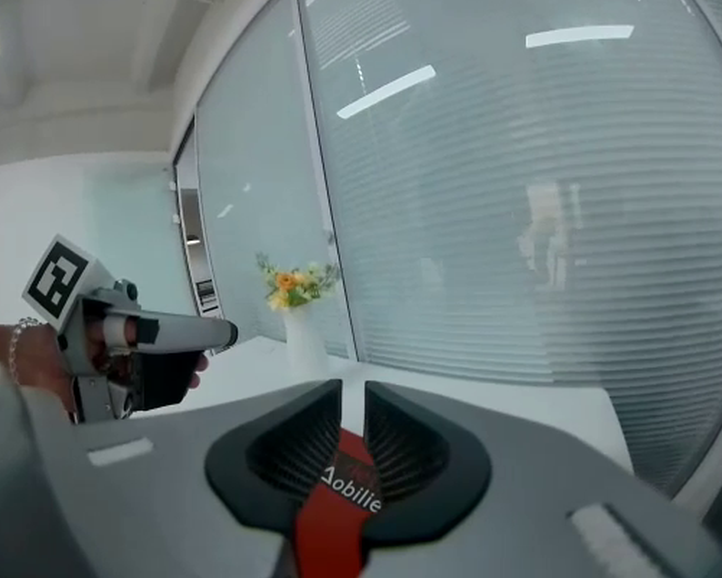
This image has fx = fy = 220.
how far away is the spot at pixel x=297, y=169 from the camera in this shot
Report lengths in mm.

~612 millimetres

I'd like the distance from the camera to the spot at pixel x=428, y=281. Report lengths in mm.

~485 millimetres

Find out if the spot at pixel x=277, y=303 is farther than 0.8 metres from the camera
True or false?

false

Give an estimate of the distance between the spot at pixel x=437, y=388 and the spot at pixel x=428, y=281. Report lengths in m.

~0.243 metres

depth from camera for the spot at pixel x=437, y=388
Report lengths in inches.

~18.1 inches

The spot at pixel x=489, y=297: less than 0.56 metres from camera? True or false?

true

